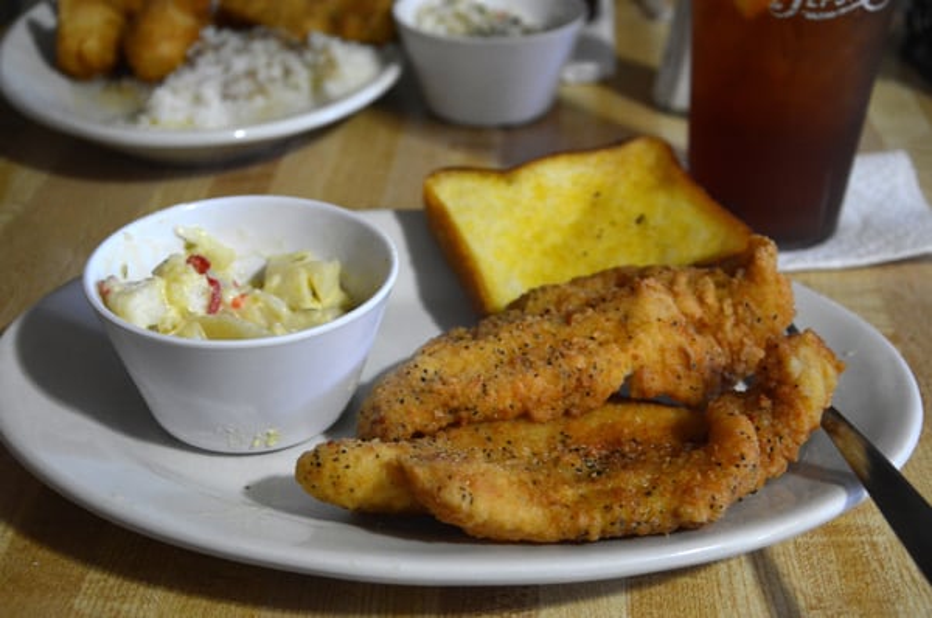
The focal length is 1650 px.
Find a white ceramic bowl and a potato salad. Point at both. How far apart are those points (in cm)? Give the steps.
White ceramic bowl: at (253, 367), depth ≈ 49.2 cm
Potato salad: at (222, 297), depth ≈ 52.6 cm
Offset in the image plane ≈ 2.5 cm
Depth offset = 52.6 - 49.2 = 3.4 cm
Total distance = sqrt(offset in the image plane^2 + depth offset^2) = sqrt(2.5^2 + 3.4^2) = 4.2 cm
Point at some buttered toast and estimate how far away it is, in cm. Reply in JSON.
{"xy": [573, 218], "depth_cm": 63.0}
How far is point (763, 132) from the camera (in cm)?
66.8
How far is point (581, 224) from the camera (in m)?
0.628
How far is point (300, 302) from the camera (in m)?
0.537
